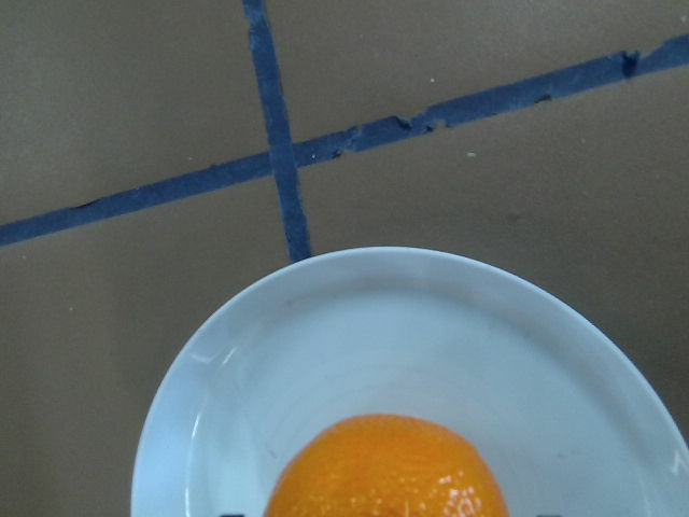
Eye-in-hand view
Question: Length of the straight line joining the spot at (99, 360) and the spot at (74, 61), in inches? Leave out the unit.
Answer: 5.3

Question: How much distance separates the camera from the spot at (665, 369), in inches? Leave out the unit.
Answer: 6.2

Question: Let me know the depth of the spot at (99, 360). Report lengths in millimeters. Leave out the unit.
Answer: 215

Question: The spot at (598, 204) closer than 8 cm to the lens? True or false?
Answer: false

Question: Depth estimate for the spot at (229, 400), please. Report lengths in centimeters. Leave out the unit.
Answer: 19.1

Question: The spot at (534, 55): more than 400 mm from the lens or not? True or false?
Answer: false

